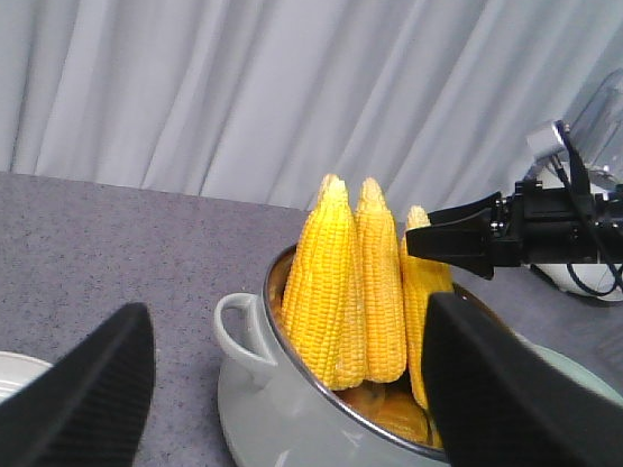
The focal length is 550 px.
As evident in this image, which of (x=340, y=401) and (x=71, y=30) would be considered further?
(x=71, y=30)

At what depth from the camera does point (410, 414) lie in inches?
19.50

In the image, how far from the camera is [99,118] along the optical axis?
2.213ft

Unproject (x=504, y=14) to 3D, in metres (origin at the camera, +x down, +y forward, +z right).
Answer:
(-0.321, 0.815, 0.281)

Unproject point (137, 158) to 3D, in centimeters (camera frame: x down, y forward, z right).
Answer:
(-9.9, 73.1, -23.2)

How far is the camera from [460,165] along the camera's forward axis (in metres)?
0.963

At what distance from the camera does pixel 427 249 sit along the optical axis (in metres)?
0.481

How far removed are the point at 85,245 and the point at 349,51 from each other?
0.430 metres

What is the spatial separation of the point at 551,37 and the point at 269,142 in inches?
18.22

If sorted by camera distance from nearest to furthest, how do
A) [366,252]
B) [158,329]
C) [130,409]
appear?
[130,409]
[366,252]
[158,329]

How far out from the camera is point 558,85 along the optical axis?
93.7 cm

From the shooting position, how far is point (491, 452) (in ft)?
0.296

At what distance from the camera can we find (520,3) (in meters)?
0.820

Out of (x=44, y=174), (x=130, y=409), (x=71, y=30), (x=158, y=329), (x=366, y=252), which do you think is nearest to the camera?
(x=130, y=409)

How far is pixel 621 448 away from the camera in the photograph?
2.74 inches

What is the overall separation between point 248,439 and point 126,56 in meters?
0.461

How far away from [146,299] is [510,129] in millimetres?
663

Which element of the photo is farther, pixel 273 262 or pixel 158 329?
pixel 158 329

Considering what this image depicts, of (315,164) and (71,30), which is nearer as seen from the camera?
(71,30)

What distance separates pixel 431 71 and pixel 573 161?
0.434 meters

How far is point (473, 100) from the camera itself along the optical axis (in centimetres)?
89.7

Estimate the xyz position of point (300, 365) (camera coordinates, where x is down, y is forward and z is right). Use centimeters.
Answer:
(8.7, 37.5, -0.8)

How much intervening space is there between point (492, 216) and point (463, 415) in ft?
1.226
